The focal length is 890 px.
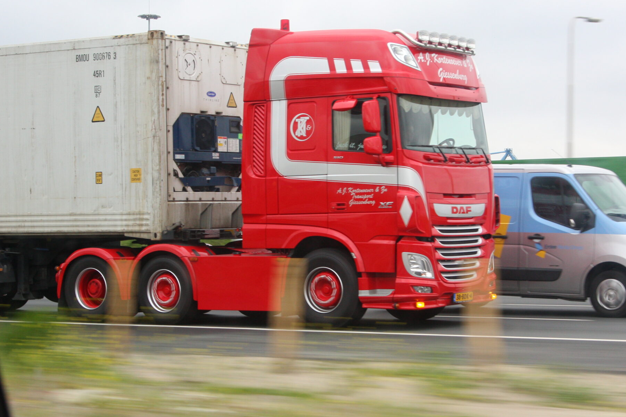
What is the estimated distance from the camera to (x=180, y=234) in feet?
40.3

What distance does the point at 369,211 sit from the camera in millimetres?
10803

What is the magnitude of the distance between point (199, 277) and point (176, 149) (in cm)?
177

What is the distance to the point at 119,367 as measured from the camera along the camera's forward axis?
19.6ft

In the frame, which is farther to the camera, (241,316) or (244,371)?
(241,316)

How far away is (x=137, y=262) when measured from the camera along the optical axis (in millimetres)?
12275

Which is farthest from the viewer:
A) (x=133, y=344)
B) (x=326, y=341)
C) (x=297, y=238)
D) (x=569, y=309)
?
(x=569, y=309)

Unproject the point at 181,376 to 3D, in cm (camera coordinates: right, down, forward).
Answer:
(-85, 110, 583)

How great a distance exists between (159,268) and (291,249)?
204cm

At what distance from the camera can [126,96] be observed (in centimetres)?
1210

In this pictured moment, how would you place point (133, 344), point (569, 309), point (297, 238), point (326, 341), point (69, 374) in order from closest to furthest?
1. point (69, 374)
2. point (133, 344)
3. point (326, 341)
4. point (297, 238)
5. point (569, 309)

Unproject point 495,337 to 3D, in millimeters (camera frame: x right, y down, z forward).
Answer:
(1564, 1107, 7576)

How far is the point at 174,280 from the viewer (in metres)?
12.1

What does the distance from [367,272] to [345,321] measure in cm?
69

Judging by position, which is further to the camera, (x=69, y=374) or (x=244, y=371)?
(x=244, y=371)

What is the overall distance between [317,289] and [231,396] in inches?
243

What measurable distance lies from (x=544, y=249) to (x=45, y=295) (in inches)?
296

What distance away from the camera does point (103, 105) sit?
40.2ft

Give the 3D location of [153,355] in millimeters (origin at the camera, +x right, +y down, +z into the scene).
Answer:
(-1328, 1220, 7462)

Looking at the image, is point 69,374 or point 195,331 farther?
point 195,331

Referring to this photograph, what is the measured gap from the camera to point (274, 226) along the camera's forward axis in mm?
11296

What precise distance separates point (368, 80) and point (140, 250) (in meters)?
4.16

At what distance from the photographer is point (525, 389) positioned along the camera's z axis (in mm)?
5657
